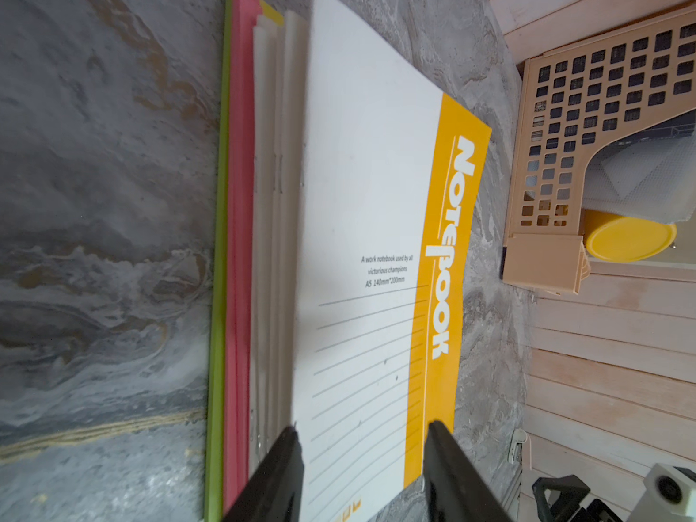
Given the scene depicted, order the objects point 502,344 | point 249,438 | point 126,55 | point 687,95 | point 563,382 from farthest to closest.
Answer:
point 563,382, point 502,344, point 687,95, point 249,438, point 126,55

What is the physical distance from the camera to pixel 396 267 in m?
0.15

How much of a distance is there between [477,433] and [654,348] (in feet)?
1.56

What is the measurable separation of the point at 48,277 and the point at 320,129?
0.09m

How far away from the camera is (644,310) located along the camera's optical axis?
0.58 m

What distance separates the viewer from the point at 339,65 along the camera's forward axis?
4.21 inches

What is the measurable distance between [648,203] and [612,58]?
0.18 m

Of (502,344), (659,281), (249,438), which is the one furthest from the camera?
(659,281)

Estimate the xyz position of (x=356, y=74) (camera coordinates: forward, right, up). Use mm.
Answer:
(114, 4, 66)

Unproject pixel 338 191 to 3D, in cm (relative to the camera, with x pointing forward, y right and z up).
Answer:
(11.3, -0.3, 2.4)

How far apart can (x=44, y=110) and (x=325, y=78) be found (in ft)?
0.27

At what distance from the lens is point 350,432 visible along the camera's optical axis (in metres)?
0.14

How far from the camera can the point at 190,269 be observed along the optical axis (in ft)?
0.40

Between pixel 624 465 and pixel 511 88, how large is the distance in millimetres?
740

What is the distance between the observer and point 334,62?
4.13 inches

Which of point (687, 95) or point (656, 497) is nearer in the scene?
point (656, 497)

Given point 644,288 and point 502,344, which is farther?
point 644,288

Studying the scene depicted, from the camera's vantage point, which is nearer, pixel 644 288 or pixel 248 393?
pixel 248 393

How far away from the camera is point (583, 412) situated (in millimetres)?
634

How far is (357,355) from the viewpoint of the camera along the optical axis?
0.442 feet

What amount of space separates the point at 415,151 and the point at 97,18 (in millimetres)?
121

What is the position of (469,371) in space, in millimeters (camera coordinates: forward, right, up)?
(364, 154, -131)

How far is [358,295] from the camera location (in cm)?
13.0
